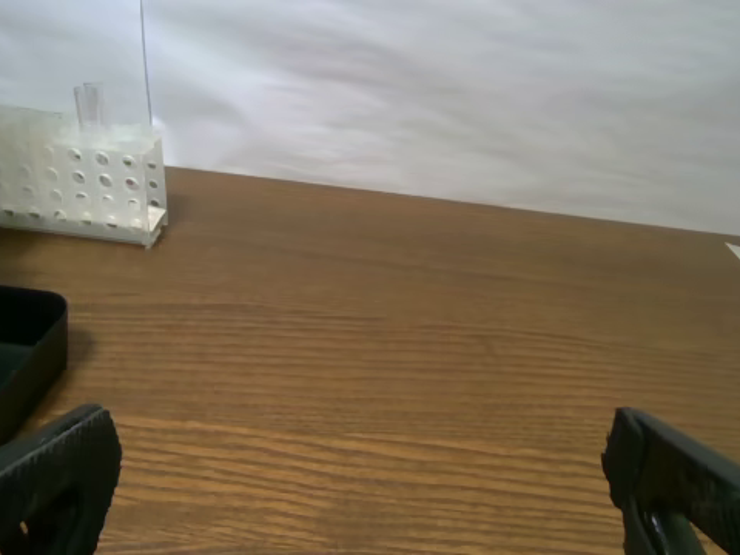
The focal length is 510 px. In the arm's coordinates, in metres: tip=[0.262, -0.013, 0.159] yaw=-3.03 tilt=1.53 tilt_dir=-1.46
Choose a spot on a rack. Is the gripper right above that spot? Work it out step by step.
Rack: pixel (56, 190)
Going straight down, the gripper lands: below the picture
Gap right in the picture ≈ -0.254 m
Gap up in the picture ≈ 0.329 m
Picture right, in the arm's axes = (cos(yaw), sin(yaw)) = (cos(-3.03), sin(-3.03)) = (-0.994, -0.111)
Picture up, in the arm's axes = (-sin(yaw), cos(yaw)) = (0.111, -0.994)
Move = gap right * picture right + gap up * picture up = -0.254 * (-0.994, -0.111) + 0.329 * (0.111, -0.994) = (0.289, -0.299) m
New position = tip + move = (0.262, -0.013) + (0.289, -0.299) = (0.551, -0.312) m
Length of the move = sqrt(0.289^2 + (-0.299)^2) = 0.416 m
Lined up (within 0.02 m)? 0.416 >= 0.02, so no
